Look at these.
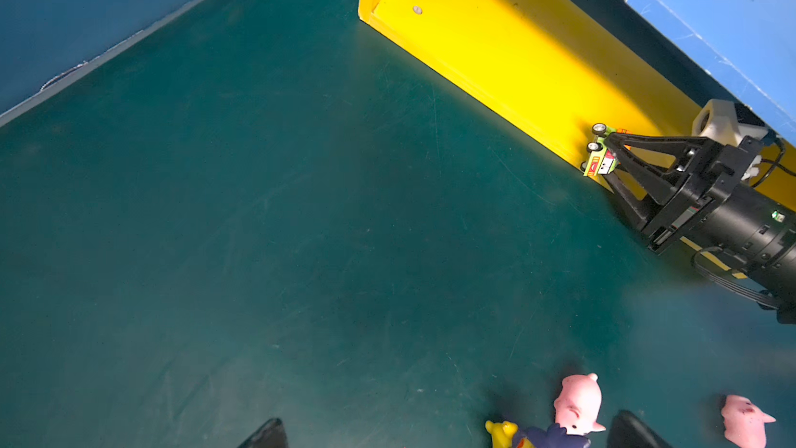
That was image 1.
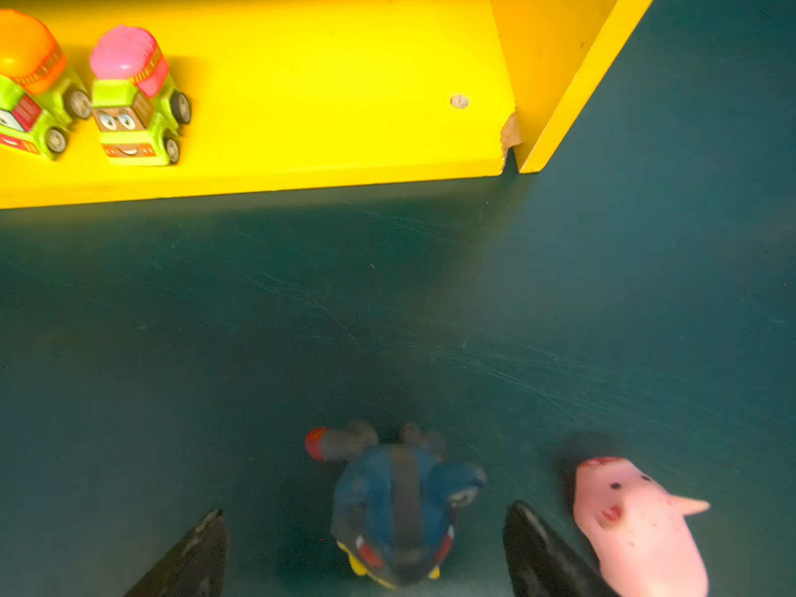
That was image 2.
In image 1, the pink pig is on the right.
